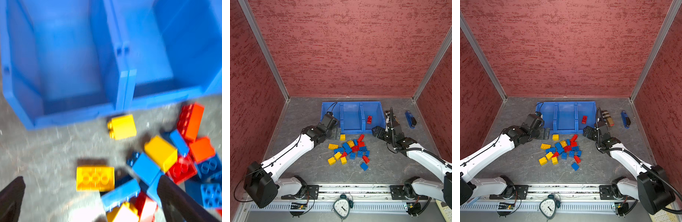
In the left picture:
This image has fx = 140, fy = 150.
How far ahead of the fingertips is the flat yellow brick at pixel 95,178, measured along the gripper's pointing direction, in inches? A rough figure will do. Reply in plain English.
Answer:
Counting only the direction the gripper points, the flat yellow brick at pixel 95,178 is ahead of the jaw tips by 4 inches.
